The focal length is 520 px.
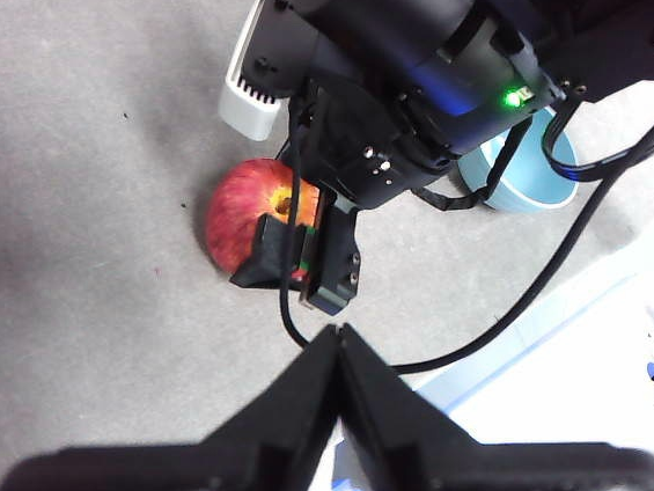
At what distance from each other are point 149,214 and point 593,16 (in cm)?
27.1

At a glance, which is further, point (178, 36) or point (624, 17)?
point (178, 36)

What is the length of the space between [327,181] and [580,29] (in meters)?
0.138

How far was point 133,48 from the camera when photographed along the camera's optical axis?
14.89 inches

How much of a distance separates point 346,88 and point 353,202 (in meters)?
0.076

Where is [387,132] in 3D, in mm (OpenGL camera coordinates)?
(27, 51, -233)

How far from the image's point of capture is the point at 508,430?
0.409 m

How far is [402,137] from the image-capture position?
0.766 feet

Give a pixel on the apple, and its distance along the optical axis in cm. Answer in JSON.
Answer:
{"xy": [254, 214], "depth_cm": 32.2}

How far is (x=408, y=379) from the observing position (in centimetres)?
38.7

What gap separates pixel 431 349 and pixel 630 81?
26.0 cm

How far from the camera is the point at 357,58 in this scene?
0.205 meters

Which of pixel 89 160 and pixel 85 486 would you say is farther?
pixel 89 160

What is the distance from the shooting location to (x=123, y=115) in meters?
0.358

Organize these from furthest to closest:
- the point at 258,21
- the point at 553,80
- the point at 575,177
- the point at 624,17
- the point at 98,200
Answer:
the point at 98,200, the point at 575,177, the point at 258,21, the point at 553,80, the point at 624,17

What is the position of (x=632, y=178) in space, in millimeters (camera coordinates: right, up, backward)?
(361, 79, -616)

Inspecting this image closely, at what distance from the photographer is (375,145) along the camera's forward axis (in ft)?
0.791

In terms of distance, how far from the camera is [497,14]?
0.583ft
